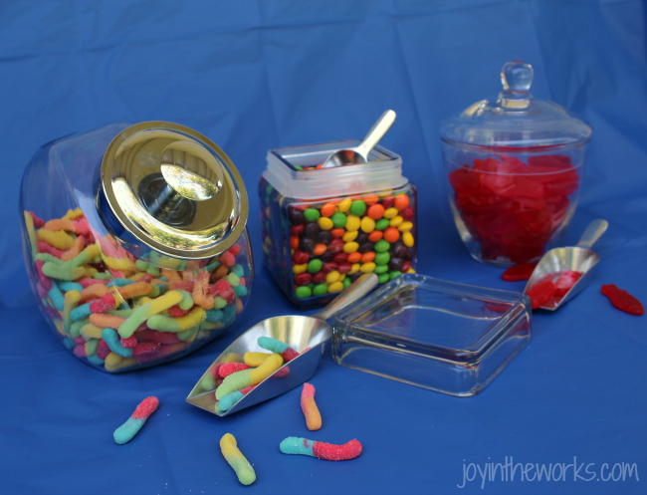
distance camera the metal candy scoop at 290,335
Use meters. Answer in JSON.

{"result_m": 0.746}

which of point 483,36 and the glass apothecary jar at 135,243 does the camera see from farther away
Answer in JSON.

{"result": "point 483,36"}

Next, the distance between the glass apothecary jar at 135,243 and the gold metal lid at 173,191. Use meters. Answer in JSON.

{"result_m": 0.049}

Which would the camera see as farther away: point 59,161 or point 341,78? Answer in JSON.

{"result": "point 341,78"}

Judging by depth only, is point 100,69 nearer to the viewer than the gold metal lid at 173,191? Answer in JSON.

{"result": false}

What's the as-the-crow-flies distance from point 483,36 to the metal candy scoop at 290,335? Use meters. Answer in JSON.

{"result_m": 0.485}

